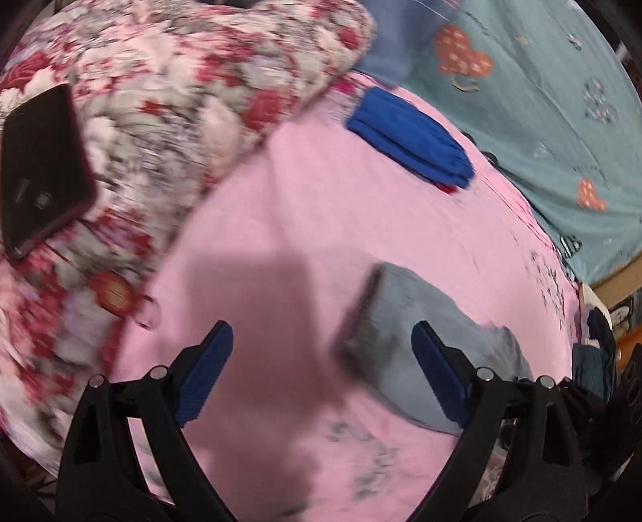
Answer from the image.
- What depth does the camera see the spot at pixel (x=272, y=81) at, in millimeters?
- 208 millimeters
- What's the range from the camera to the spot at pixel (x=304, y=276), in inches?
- 8.7 inches
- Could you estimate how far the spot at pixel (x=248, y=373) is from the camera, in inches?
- 6.3 inches
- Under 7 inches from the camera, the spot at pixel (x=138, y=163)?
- yes
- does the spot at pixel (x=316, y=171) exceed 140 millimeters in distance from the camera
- yes
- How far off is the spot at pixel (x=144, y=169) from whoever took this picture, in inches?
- 4.8 inches
